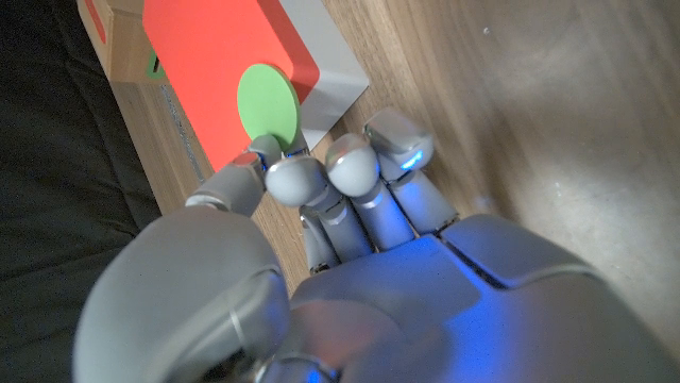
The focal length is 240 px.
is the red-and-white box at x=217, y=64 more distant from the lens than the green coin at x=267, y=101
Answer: Yes
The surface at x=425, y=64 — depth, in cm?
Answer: 15 cm
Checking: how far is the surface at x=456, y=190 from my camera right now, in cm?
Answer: 16 cm
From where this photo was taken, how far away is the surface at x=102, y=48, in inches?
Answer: 10 in
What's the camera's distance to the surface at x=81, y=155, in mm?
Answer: 507 mm
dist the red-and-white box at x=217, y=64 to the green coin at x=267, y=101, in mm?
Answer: 74 mm
